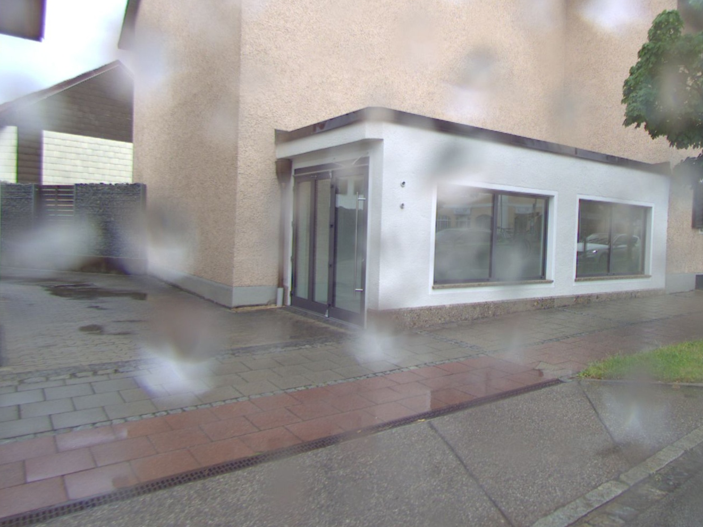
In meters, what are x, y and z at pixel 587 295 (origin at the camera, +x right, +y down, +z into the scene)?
(4.70, 0.63, 10.16)

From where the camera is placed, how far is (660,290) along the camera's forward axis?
11.8 metres

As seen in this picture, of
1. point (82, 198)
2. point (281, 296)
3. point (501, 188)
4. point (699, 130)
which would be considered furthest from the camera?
point (82, 198)

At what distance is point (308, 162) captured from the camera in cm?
936

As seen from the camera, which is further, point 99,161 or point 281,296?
point 99,161

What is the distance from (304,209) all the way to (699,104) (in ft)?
22.3

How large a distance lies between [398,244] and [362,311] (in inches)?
44.2

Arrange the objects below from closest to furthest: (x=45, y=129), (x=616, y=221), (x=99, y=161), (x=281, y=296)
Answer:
(x=281, y=296) → (x=616, y=221) → (x=45, y=129) → (x=99, y=161)

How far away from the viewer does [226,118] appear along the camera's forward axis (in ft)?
33.4

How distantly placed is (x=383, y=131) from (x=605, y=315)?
497 centimetres

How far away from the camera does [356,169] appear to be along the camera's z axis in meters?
8.02

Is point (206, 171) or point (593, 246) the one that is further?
point (593, 246)

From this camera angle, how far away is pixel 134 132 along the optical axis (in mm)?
17033

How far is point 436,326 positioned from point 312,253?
3.54m

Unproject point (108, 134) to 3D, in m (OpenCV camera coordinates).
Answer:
(-15.01, -7.76, 34.16)

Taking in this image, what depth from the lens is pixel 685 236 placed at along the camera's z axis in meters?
12.3

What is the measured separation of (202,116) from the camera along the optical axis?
11.4 metres

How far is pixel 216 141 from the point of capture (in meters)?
10.6

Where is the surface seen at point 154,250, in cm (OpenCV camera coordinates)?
(-525, -34, 1480)

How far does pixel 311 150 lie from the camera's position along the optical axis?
9.01 meters

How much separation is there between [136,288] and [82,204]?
5.38 metres

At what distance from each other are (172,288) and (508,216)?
830 cm

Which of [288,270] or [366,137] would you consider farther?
[288,270]
